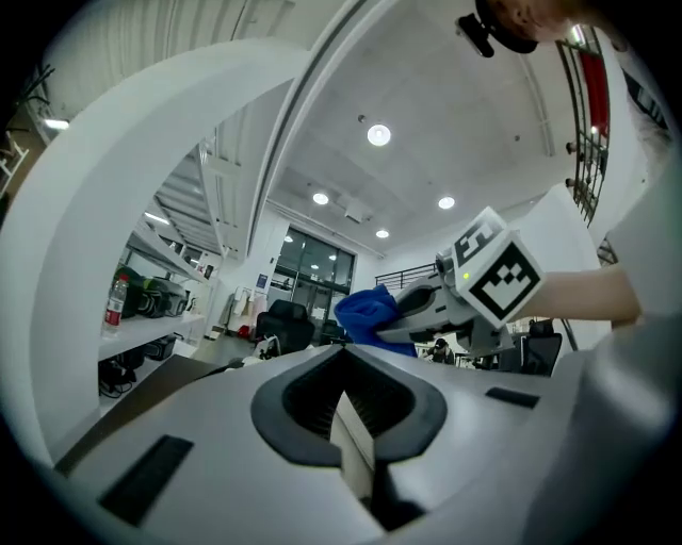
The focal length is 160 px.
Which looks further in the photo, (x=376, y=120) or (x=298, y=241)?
(x=298, y=241)

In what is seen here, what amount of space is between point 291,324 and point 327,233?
566.3 centimetres

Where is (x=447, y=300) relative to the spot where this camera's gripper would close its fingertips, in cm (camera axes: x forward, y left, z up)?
(4.0, -10.4, 1.8)

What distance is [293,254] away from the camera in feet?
19.69

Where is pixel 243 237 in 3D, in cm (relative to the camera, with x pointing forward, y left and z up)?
(316.0, 213.0, 64.4)

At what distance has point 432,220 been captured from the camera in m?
5.87

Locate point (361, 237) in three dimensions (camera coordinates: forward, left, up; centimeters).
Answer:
(757.3, -98.4, 141.7)

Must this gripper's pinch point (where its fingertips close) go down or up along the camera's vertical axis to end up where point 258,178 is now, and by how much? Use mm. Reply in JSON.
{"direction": "up", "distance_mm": 1094}

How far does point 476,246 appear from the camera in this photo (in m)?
0.12

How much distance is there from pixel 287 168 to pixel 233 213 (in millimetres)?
3344

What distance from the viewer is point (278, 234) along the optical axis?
18.407 ft

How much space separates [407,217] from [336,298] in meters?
4.42

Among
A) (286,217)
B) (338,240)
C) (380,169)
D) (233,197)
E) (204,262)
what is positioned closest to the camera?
(204,262)

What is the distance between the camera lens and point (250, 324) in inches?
172.14

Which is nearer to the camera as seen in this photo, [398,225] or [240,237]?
[240,237]

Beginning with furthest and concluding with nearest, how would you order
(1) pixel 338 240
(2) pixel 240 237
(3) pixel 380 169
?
(1) pixel 338 240 > (3) pixel 380 169 > (2) pixel 240 237

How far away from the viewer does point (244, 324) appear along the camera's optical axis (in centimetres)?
433.2

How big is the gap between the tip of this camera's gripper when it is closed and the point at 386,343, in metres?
0.11

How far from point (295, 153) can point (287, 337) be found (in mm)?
5478

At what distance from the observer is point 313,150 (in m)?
4.35

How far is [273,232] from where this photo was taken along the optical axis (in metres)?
5.52

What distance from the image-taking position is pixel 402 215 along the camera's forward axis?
606.8cm

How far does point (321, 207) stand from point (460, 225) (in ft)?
18.13

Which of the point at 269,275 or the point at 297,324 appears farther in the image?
the point at 269,275

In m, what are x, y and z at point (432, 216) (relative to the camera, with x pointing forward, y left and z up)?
(5.707, -3.594, 2.013)

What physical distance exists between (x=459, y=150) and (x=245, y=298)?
7.70m

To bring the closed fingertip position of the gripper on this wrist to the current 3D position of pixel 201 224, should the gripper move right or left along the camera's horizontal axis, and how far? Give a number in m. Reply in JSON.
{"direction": "left", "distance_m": 1.222}
